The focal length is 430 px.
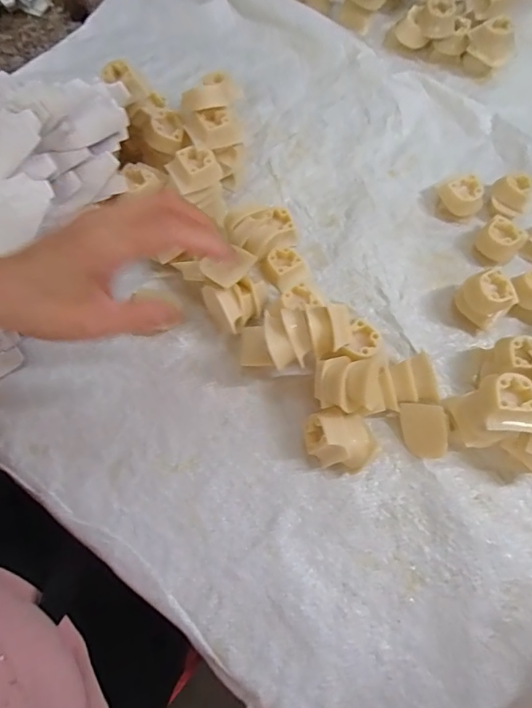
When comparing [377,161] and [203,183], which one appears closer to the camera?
[203,183]

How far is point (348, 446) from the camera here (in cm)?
33.5

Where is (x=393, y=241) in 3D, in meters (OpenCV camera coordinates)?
(0.132, -0.116, 0.448)

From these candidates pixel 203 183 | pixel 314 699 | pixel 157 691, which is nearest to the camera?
pixel 314 699

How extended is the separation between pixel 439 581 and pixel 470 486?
0.080 m

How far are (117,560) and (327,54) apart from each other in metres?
0.595

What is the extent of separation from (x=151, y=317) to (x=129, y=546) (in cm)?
20.1

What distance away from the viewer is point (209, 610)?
0.328 m

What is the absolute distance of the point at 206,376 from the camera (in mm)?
393

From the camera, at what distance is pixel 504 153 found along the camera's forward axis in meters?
0.483

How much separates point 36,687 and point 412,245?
19.17 inches

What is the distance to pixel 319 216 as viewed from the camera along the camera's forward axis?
461 mm

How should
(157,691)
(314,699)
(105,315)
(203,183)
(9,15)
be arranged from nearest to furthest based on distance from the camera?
(105,315) < (314,699) < (203,183) < (157,691) < (9,15)

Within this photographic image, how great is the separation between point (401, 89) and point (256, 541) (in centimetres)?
52.0

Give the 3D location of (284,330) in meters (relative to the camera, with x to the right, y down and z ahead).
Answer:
(0.015, -0.019, 0.347)

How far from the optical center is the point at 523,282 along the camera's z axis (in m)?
0.410

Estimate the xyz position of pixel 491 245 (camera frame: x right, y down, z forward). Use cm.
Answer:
(22.3, -10.8, 43.0)

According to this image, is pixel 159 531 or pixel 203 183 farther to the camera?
pixel 203 183

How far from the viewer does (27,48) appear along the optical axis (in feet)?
1.758

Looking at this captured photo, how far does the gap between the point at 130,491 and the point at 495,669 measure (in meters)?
0.304

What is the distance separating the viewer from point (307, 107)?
1.675 feet

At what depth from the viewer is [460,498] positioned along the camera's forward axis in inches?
14.11

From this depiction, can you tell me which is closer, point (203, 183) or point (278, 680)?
point (278, 680)
